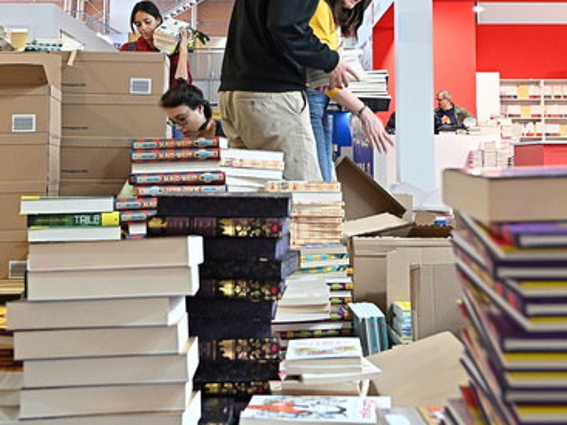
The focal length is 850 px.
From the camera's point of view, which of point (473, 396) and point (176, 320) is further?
point (176, 320)

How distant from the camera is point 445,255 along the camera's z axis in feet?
8.82

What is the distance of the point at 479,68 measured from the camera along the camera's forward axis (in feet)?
41.1

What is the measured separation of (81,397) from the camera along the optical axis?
1.34 meters

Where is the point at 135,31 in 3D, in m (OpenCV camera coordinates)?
(-0.85, -1.03, 4.77)

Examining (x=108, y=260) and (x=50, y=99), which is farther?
(x=50, y=99)

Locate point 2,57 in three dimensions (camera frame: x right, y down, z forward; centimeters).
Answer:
(-109, -60, 324)

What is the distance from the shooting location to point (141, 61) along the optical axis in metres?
3.50

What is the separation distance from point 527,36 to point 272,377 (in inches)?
463

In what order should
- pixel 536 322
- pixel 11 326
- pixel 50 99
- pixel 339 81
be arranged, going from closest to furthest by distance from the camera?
pixel 536 322, pixel 11 326, pixel 339 81, pixel 50 99

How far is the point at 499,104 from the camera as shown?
12.3 metres

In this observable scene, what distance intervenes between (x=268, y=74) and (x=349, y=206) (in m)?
1.53

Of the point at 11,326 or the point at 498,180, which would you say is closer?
the point at 498,180

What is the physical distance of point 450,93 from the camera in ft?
34.9

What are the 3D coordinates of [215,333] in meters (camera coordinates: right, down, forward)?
(-0.13, 0.23, 1.68)

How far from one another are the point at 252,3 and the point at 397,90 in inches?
249

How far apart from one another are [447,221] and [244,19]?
1637 millimetres

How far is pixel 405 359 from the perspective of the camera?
1.97 m

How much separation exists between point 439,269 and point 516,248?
1.70m

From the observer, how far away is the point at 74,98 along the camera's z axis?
11.5ft

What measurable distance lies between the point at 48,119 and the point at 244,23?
98cm

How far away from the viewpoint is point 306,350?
1.81 meters

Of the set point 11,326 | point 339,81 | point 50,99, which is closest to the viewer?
point 11,326
